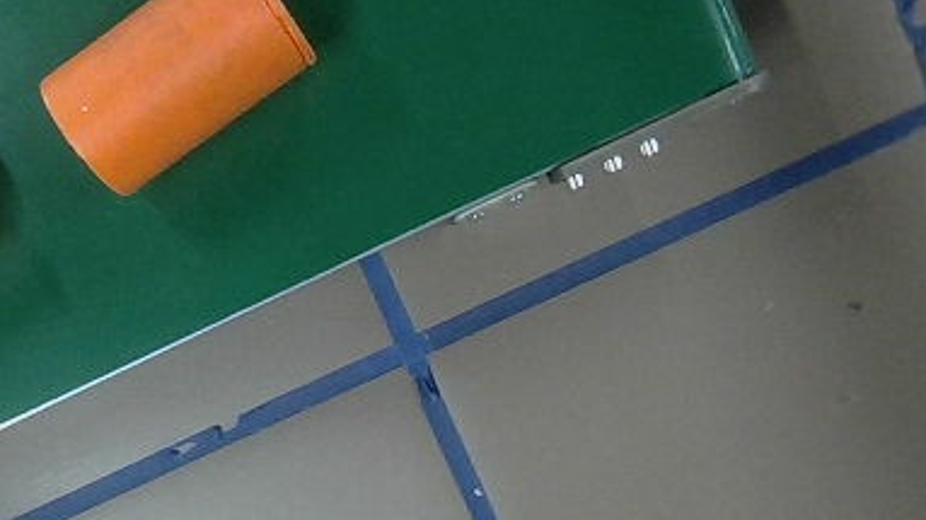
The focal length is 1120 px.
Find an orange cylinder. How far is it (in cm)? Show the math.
Location: (213, 42)
Edges: (134, 13), (217, 129)
Size in the image = √((217 − 134)² + (129 − 13)²) = 143 px
Actual size ≈ 4.4 cm
Distance = focal length × actual size / size in the image = 1120 × 4.4 / 143 = 34.5 cm
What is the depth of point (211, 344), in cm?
47.1
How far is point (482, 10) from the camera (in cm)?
38.1
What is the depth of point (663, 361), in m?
0.471
